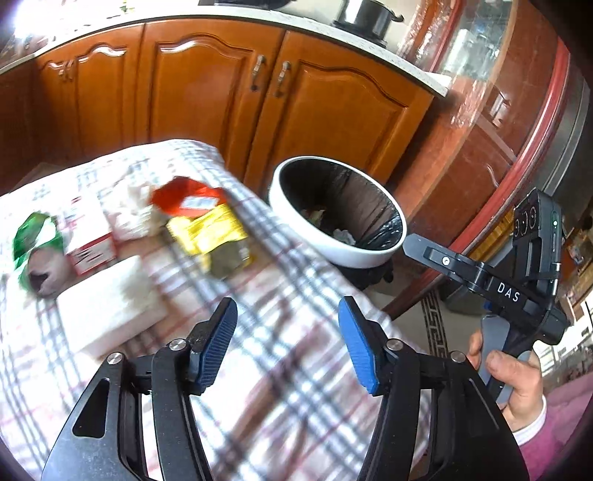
Q: What is the distance between the camera and the yellow packet at column 211, row 236?
A) 0.168 metres
B) 0.362 metres
A: A) 0.168 metres
Q: Next, the distance between the white block at column 108, row 303 and pixel column 206, row 362.
A) 0.103 metres
B) 0.153 metres
A: A) 0.103 metres
Q: Checking: how far is the white-rimmed trash bin at column 370, row 255 from my camera right now?
A) 0.242 metres
B) 0.159 metres
C) 0.104 metres
A: A) 0.242 metres
Q: Which of the checked cloth at column 296, row 370 and the red wrapper at column 185, row 197 is at the front, depth-wise?
A) the red wrapper
B) the checked cloth
A: B) the checked cloth
Q: how far away is the white block at column 108, row 303 from the camera in this shot
A) 0.058 metres
B) 0.117 metres
C) 0.238 metres
A: B) 0.117 metres
Q: Give the depth of pixel column 140, row 79 relative to the camera.
A) 0.272 metres
B) 0.488 metres
C) 0.151 metres
D) 0.084 metres
A: B) 0.488 metres
Q: From this vantage point, how far off is pixel column 179, row 329?
A) 0.309 metres
B) 0.152 metres
C) 0.627 metres
A: B) 0.152 metres
